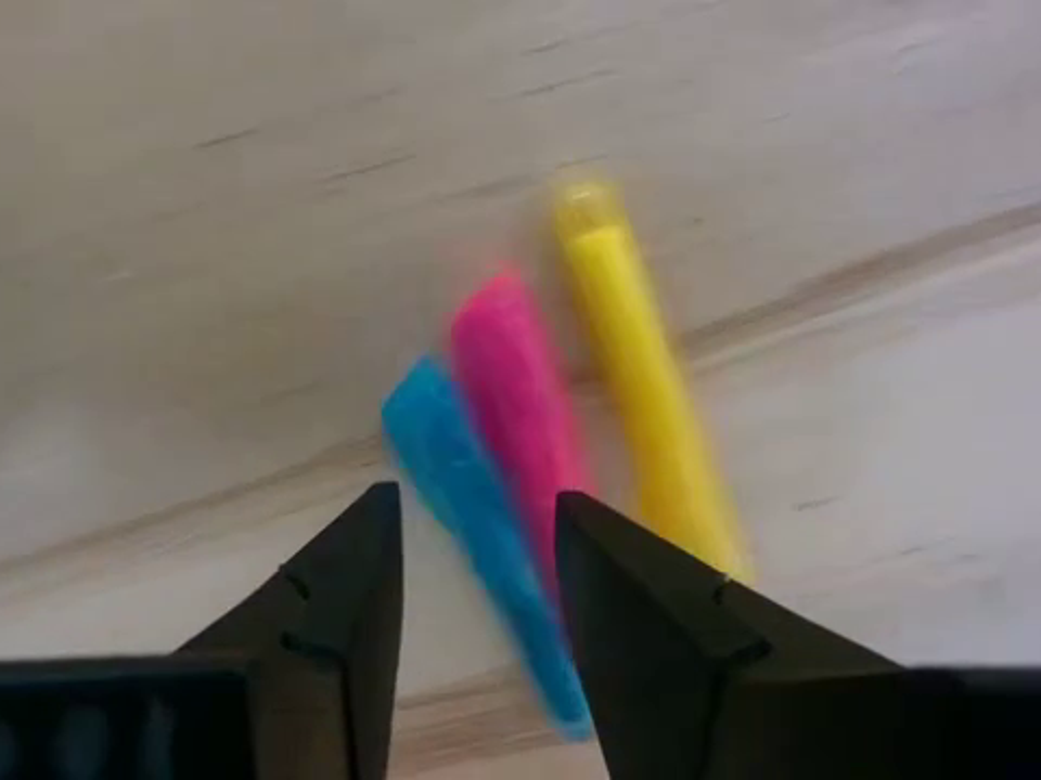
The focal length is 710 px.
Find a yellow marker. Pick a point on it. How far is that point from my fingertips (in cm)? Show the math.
Where the fingertips would meet: at (487, 519), depth ~ 11.0 cm
Yellow marker: at (684, 501), depth ~ 12.4 cm
Ahead = object depth - fingertip depth = 12.4 - 11.0 = 1.4 cm
Right of the fingertips ~ 3.6 cm
Down from the fingertips ~ -0.1 cm
Distance = sqrt(ahead**2 + right**2 + down**2) = sqrt(1.4**2 + 3.6**2 + (-0.1)**2) = 3.9 cm
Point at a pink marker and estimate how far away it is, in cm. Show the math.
Position in the image: (499, 347)
Edge pixels: (491, 450), (571, 417)
Size in pixels = sqrt((571 - 491)**2 + (450 - 417)**2) = 87 px
Real size ~ 1.5 cm
Depth = focal length * real size / size in pixels = 710 * 1.5 / 87 = 12.2 cm
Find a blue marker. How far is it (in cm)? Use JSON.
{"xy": [428, 425], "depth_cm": 11.9}
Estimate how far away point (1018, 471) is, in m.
0.13
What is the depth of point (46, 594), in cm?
12.8
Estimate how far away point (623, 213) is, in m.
0.11
